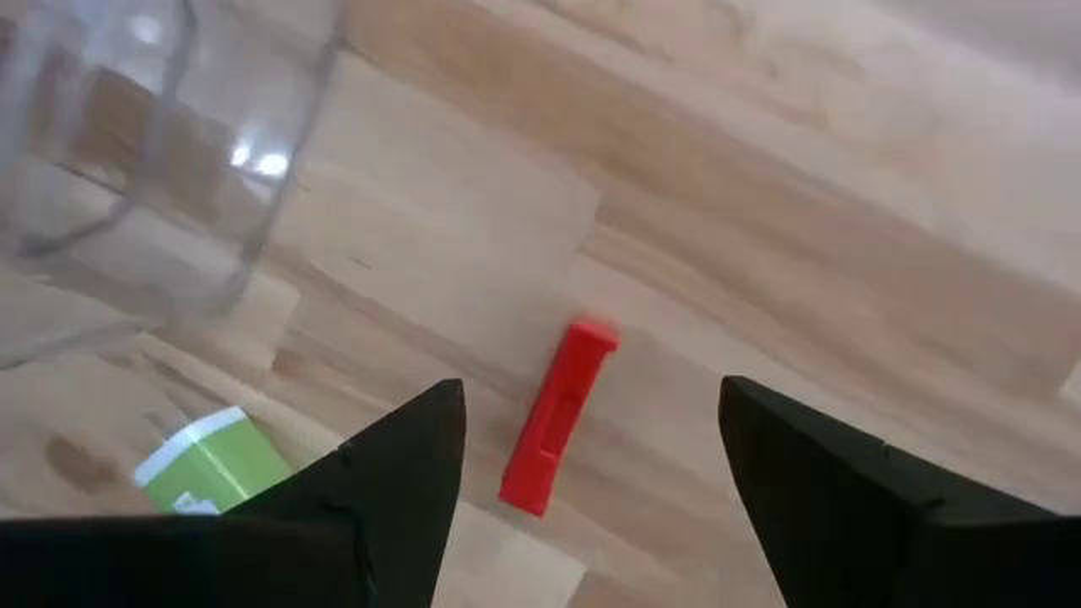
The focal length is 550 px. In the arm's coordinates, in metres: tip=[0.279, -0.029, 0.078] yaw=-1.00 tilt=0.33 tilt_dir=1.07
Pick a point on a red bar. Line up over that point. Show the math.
Red bar: pixel (558, 416)
Going straight down, the gripper lands at: (621, 339)
Gap right in the picture ≈ -0.017 m
Gap up in the picture ≈ -0.020 m
Picture right, in the arm's axes = (cos(yaw), sin(yaw)) = (cos(-1.00), sin(-1.00)) = (0.540, -0.841)
Picture up, in the arm's axes = (-sin(yaw), cos(yaw)) = (0.841, 0.540)
Move = gap right * picture right + gap up * picture up = -0.017 * (0.540, -0.841) + (-0.020) * (0.841, 0.540) = (-0.026, 0.003) m
Goal = tip + move = (0.279, -0.029) + (-0.026, 0.003) = (0.253, -0.026) m
Distance to move = sqrt((-0.026)^2 + 0.003^2) = 0.026 m
Lined up before the move (within 0.02 m)? 0.026 >= 0.02, so no
